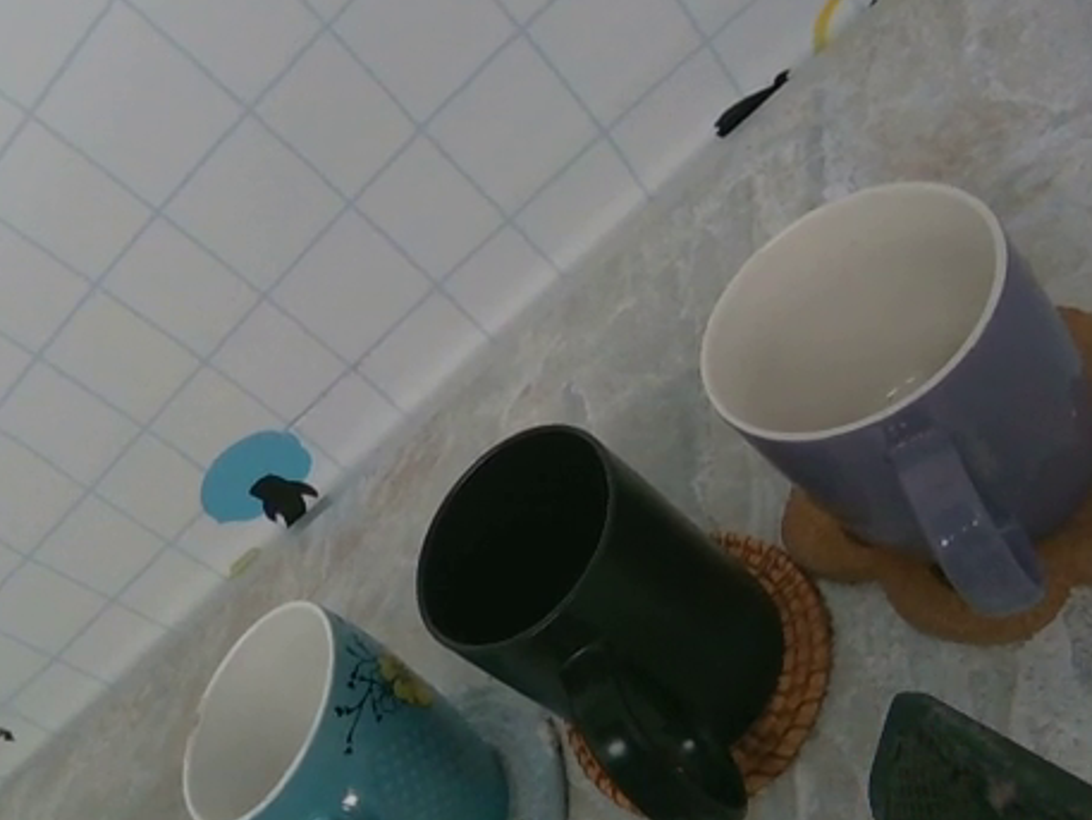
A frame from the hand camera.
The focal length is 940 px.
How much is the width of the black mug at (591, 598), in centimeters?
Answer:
About 7.3 centimeters
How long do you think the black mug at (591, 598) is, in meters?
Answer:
About 0.122 meters
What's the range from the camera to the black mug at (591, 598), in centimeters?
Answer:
About 26.0 centimeters
